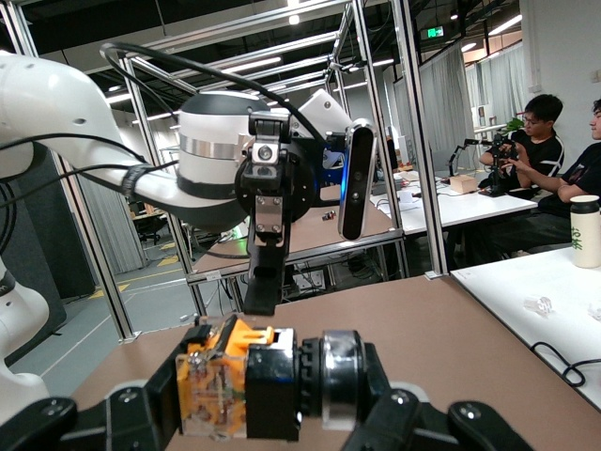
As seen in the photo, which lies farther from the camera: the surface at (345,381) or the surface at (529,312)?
The surface at (529,312)
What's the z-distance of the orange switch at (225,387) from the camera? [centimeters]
Approximately 12.4 centimetres
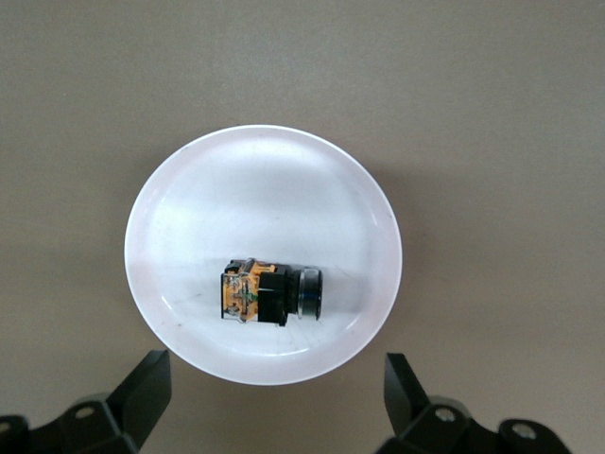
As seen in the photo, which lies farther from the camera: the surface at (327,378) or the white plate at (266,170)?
The surface at (327,378)
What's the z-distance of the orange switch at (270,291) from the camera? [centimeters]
Approximately 23.8 centimetres
